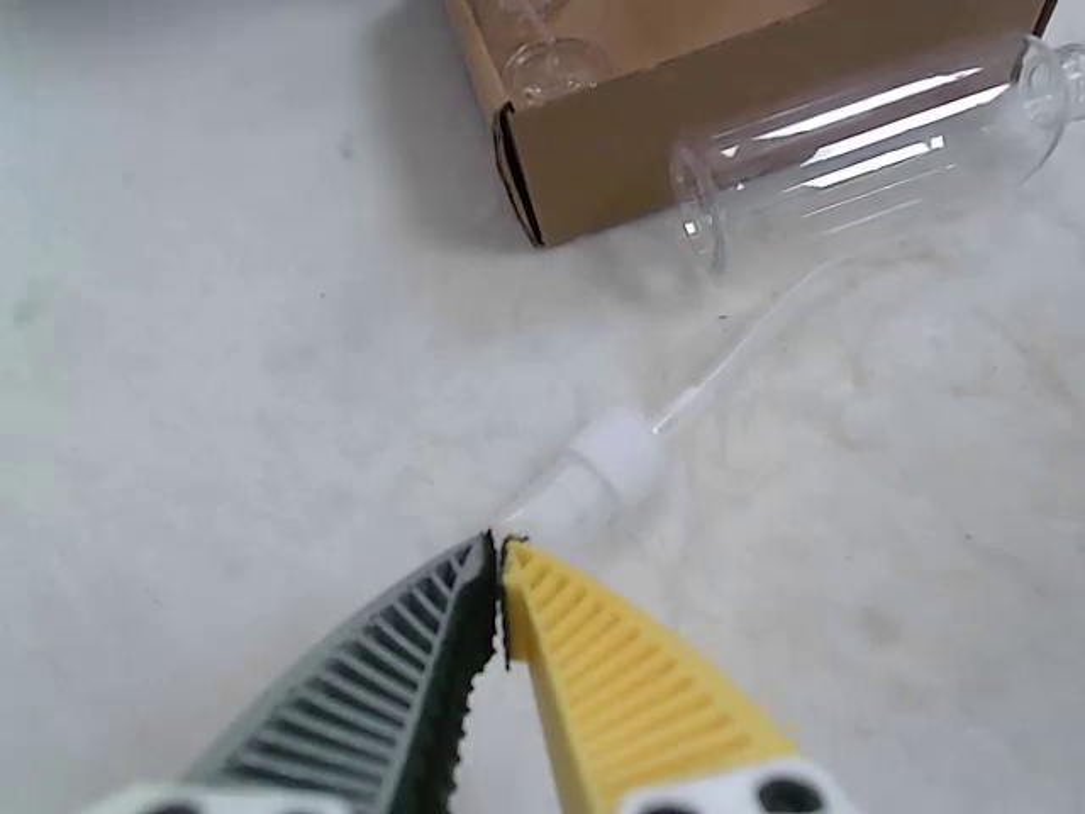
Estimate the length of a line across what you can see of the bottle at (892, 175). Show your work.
Real size: about 4.4 cm
Opposite edges: (860, 80), (910, 227)
Size in the image = sqrt((910 - 860)^2 + (227 - 80)^2) = 155 px
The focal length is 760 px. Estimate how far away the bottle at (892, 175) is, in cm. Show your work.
Distance from the camera = focal length * real size / size in the image = 760 * 4.4 / 155 = 21.6 cm
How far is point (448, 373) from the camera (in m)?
0.222
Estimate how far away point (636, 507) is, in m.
0.189
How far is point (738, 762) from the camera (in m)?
0.082
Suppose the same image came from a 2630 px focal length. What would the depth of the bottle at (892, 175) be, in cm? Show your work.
Distance from the camera = focal length * real size / size in the image = 2630 * 4.4 / 155 = 74.7 cm
